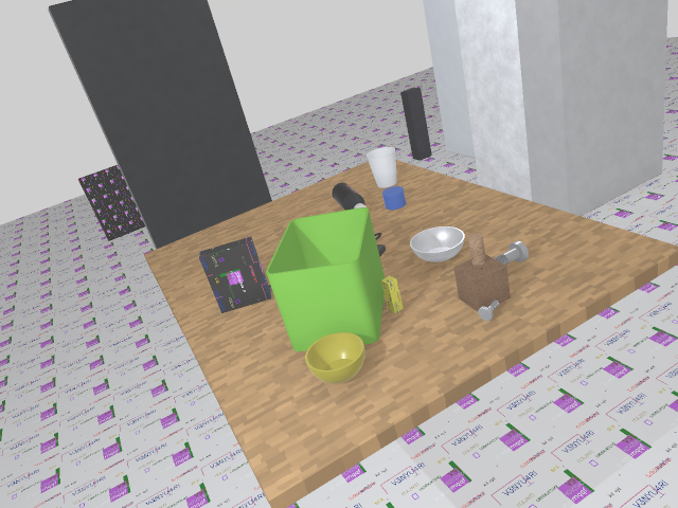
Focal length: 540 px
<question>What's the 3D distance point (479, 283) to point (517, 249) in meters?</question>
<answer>0.161 meters</answer>
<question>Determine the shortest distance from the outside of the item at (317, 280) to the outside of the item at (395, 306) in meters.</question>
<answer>0.010 meters</answer>
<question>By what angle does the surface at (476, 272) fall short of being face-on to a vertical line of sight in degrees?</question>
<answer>1 degree</answer>
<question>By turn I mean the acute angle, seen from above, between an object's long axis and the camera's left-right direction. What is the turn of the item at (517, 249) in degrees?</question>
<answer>27 degrees</answer>
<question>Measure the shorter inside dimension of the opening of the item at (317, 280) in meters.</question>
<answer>0.145 meters</answer>
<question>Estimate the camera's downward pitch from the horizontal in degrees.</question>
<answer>27 degrees</answer>
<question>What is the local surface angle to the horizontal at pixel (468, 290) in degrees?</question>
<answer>90 degrees</answer>
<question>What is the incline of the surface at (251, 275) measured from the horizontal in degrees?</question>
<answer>90 degrees</answer>
